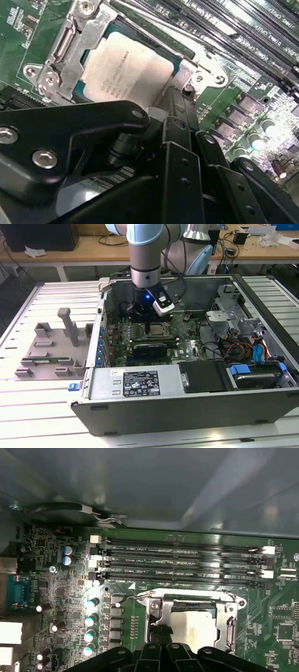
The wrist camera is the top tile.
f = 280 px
depth to pixel (187, 114): 0.142 meters
pixel (107, 3) range from camera: 0.143 meters
proximity winner pixel (198, 217) vs pixel (104, 25): pixel (198, 217)
lens-to-pixel (21, 53) distance: 0.161 meters
depth of pixel (140, 140): 0.113 meters
sensor-to-pixel (207, 215) distance: 0.086 meters
range pixel (21, 53) to pixel (104, 25): 0.054 meters
distance between pixel (107, 3) and pixel (207, 215): 0.112 meters
